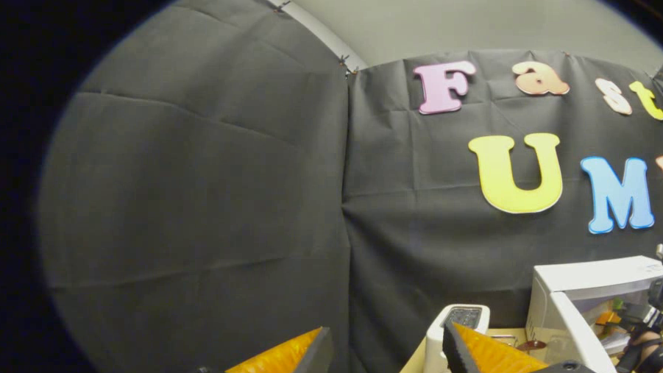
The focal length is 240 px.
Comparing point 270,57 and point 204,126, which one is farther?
point 270,57

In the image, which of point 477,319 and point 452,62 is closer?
point 477,319

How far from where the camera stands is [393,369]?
0.709 metres

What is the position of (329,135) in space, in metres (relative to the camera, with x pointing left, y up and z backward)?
(0.016, 0.236, -0.947)

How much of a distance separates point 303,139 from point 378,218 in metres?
0.435

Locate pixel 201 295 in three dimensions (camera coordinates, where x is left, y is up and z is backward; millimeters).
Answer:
(334, -269, -450)

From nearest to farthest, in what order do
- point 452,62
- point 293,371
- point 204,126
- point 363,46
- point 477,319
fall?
point 293,371
point 477,319
point 204,126
point 452,62
point 363,46

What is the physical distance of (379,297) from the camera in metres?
0.804

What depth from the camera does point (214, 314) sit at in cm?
45.2

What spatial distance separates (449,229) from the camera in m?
0.709

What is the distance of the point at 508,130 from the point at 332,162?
27.64 inches

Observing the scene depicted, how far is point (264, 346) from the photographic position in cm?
49.8

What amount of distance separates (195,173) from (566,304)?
2.817ft

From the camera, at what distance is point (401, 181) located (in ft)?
2.815

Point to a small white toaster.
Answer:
[436,352]

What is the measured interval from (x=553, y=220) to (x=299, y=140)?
0.931 m

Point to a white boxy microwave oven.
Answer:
(594, 295)

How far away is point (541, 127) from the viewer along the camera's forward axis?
1.982ft

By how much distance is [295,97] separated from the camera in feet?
2.776
